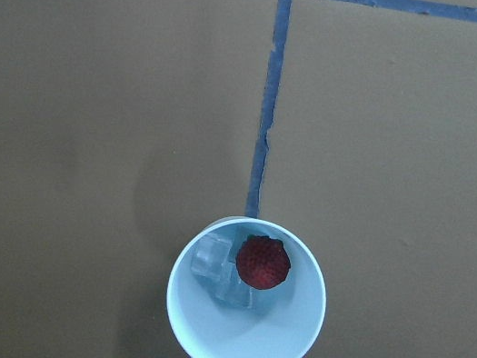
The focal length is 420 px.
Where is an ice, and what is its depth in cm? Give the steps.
Pixel: (215, 251)
Endpoints: (217, 234), (226, 302)
Span in pixels = sqrt((226 - 217)^2 + (302 - 234)^2) = 69 px
Physical span: about 4.4 cm
Distance from the camera = focal length * physical span / span in pixels = 420 * 4.4 / 69 = 26.8 cm
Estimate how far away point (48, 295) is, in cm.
28.5
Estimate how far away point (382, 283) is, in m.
0.288
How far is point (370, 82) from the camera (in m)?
0.292
